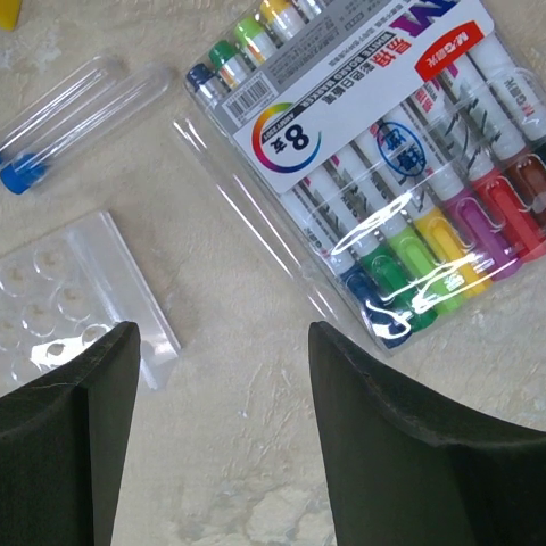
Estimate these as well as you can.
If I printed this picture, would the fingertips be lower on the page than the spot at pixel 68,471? no
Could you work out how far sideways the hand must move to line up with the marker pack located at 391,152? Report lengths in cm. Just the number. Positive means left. -6.2
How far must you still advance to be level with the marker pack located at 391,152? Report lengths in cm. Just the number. 7.0
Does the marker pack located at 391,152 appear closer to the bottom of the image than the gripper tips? no
